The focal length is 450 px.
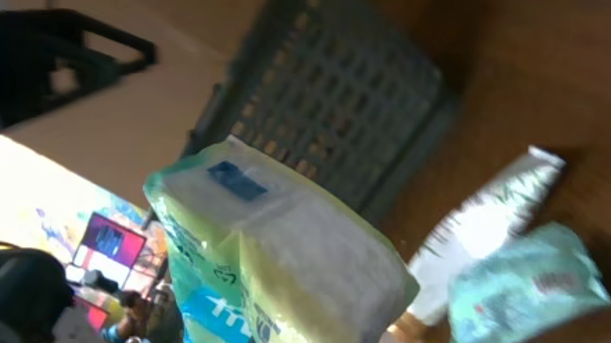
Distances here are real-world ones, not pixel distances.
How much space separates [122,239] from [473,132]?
102.52 inches

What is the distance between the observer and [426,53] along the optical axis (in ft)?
2.628

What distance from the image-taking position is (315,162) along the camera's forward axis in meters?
0.593

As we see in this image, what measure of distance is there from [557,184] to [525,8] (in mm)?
298

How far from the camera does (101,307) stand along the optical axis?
8.120ft

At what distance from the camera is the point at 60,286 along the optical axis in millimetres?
456

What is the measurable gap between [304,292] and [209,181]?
0.100 ft

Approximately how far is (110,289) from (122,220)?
0.420m

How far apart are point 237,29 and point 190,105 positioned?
186 millimetres

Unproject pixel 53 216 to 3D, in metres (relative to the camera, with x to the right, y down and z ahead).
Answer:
(-1.539, 0.276, 2.710)

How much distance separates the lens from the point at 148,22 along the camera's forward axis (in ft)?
2.967

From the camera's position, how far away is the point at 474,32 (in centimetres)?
67.6

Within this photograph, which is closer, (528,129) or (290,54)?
(528,129)

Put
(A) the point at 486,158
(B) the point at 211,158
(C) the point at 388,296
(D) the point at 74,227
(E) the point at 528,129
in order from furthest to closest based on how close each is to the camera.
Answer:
1. (D) the point at 74,227
2. (A) the point at 486,158
3. (E) the point at 528,129
4. (B) the point at 211,158
5. (C) the point at 388,296

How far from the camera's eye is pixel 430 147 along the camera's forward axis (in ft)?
2.007

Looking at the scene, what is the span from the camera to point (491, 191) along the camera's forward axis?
1.286 ft

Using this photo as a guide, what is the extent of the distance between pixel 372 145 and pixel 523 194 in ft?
0.817

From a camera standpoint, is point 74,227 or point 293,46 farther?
point 74,227

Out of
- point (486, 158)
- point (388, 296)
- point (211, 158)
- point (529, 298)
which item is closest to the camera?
point (388, 296)

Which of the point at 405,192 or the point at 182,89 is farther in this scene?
the point at 182,89

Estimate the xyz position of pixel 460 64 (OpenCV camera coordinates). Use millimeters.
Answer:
(227, -157, 663)

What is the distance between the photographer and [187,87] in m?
0.947

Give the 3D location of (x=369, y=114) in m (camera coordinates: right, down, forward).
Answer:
(0.081, -0.073, 0.576)
